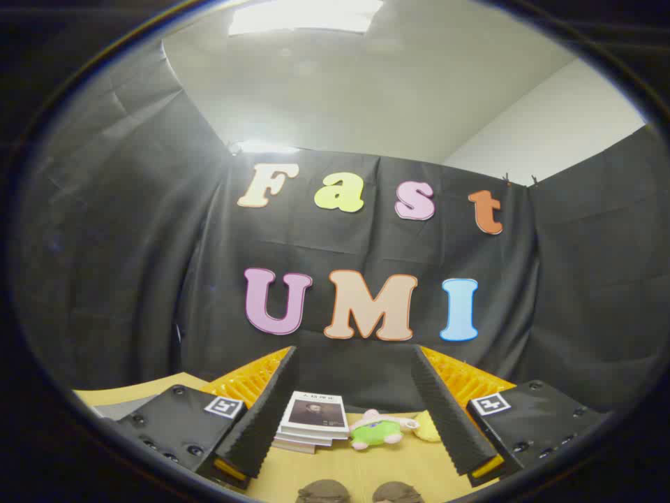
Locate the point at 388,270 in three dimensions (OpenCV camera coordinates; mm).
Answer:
(220, 90, 924)

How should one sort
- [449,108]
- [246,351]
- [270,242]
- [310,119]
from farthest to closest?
[310,119] > [449,108] > [270,242] > [246,351]

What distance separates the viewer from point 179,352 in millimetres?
825

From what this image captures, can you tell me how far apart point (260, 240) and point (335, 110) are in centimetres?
205.2

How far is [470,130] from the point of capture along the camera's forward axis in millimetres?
1934

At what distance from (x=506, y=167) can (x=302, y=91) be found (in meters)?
2.16

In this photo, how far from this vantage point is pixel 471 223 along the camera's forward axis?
95.4cm

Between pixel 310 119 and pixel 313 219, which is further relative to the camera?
pixel 310 119

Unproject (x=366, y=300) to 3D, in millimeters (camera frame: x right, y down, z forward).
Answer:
(125, 226, 891)

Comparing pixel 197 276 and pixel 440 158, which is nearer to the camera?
pixel 197 276

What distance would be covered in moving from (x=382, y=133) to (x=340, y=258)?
223.8 centimetres

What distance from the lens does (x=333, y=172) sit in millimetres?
1143

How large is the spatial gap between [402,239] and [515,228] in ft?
2.14

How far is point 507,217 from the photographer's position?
0.94 metres

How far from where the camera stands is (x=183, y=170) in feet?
2.91

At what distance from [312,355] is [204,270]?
682 millimetres

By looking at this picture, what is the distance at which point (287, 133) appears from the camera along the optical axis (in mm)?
2527

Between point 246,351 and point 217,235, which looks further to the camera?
point 217,235

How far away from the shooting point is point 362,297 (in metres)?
0.90

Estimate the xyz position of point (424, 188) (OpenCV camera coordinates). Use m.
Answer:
(0.434, -0.360, 1.031)

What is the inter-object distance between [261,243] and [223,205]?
1.209ft

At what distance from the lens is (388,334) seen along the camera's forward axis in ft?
2.73

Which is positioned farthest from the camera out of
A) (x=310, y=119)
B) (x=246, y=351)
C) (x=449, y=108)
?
(x=310, y=119)
